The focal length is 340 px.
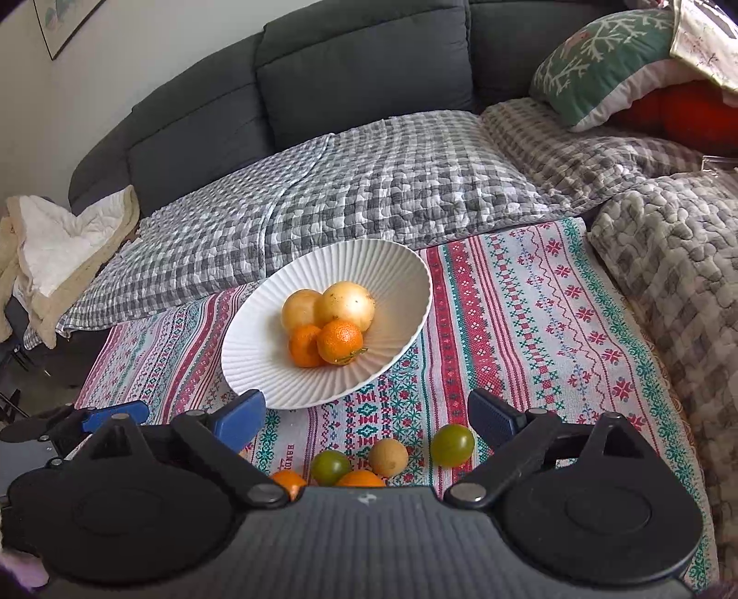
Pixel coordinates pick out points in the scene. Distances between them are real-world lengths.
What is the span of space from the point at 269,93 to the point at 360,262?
75.3 cm

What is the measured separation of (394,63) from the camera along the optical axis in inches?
25.88

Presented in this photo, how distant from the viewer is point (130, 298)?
1.783 ft

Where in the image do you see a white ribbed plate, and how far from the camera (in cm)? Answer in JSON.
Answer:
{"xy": [258, 364], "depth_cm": 31.2}

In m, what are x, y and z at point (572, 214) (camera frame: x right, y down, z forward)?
(0.216, -0.102, 0.303)

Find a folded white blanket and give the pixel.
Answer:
[51,244]

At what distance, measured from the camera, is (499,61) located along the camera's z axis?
23.71 inches

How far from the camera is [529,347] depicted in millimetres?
252

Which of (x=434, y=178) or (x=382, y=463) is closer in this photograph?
(x=382, y=463)

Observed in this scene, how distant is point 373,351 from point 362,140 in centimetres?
57.1

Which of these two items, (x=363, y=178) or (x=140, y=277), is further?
(x=140, y=277)

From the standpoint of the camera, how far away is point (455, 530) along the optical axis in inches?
1.81

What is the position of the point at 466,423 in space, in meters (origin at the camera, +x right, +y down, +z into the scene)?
(0.071, 0.079, 0.229)

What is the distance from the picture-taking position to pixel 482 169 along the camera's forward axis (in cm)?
39.3

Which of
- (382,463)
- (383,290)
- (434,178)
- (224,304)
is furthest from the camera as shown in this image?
(224,304)

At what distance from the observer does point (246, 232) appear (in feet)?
1.519

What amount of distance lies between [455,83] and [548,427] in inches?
32.93

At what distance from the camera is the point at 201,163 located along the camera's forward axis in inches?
35.31

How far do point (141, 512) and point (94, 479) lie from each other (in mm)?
17
